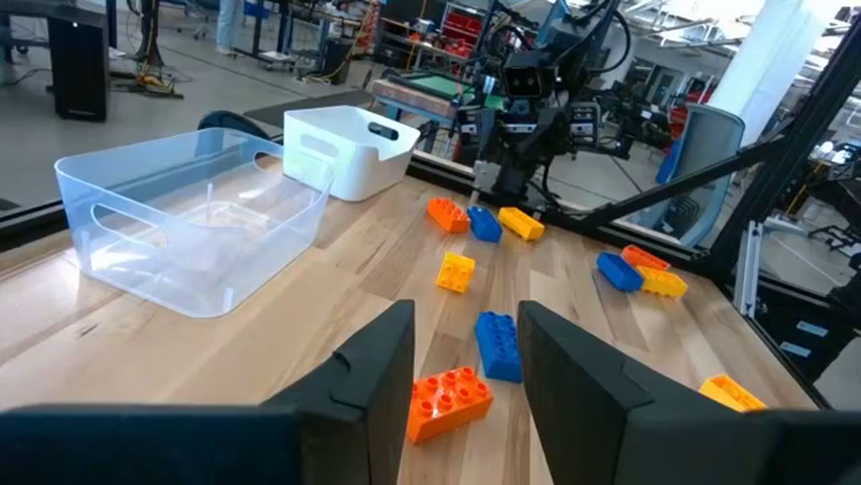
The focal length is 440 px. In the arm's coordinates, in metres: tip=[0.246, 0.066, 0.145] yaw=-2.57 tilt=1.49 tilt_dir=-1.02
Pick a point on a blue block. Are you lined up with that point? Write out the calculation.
Blue block: pixel (498, 345)
Going straight down, the gripper lands: below the picture
Gap right in the picture ≈ 0.081 m
Gap up in the picture ≈ 0.195 m
Picture right, in the arm's axes = (cos(yaw), sin(yaw)) = (cos(-2.57), sin(-2.57)) = (-0.841, -0.541)
Picture up, in the arm's axes = (-sin(yaw), cos(yaw)) = (0.541, -0.841)
Move = gap right × picture right + gap up × picture up = 0.081 × (-0.841, -0.541) + 0.195 × (0.541, -0.841) = (0.037, -0.208) m
Goal = tip + move = (0.246, 0.066) + (0.037, -0.208) = (0.283, -0.142) m
Distance to move = √(0.037² + (-0.208)²) = 0.211 m
Lined up (within 0.02 m)? 0.211 ≥ 0.02, so no
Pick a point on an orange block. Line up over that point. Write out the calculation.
Orange block: pixel (448, 402)
Going straight down, the gripper lands: below the picture
Gap right in the picture ≈ 0.037 m
Gap up in the picture ≈ 0.121 m
Picture right, in the arm's axes = (cos(yaw), sin(yaw)) = (cos(-2.57), sin(-2.57)) = (-0.841, -0.541)
Picture up, in the arm's axes = (-sin(yaw), cos(yaw)) = (0.541, -0.841)
Move = gap right × picture right + gap up × picture up = 0.037 × (-0.841, -0.541) + 0.121 × (0.541, -0.841) = (0.034, -0.122) m
Goal = tip + move = (0.246, 0.066) + (0.034, -0.122) = (0.280, -0.056) m
Distance to move = √(0.034² + (-0.122)²) = 0.127 m
Lined up already (within 0.02 m)? 0.127 ≥ 0.02, so no
